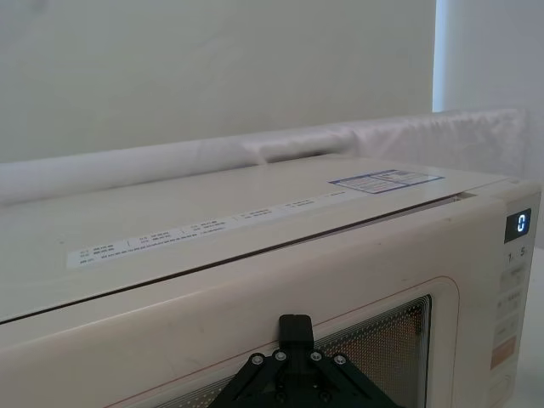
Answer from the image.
The surface at (227, 259) has a depth from the camera of 18 cm.
The surface at (378, 142) has a depth from the camera of 58 cm.
The surface at (78, 252) has a depth from the camera of 20 cm.
The surface at (41, 258) has a depth from the camera of 20 cm.
The surface at (473, 222) has a depth from the camera of 24 cm.
The surface at (144, 341) has a depth from the camera of 16 cm.
